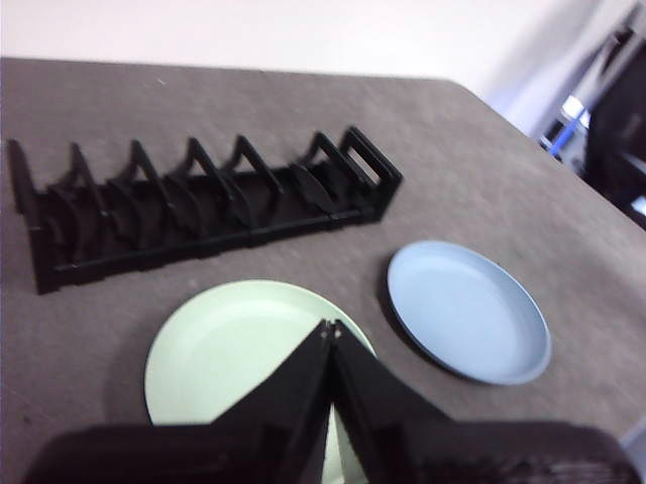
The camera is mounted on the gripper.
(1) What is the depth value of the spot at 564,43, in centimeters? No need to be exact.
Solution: 130
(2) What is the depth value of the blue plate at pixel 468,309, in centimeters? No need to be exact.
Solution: 55
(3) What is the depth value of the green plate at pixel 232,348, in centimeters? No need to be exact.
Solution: 41
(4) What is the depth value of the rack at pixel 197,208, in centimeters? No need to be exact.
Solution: 49
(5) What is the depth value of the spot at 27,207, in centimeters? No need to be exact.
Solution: 36
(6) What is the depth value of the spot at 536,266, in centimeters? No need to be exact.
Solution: 67
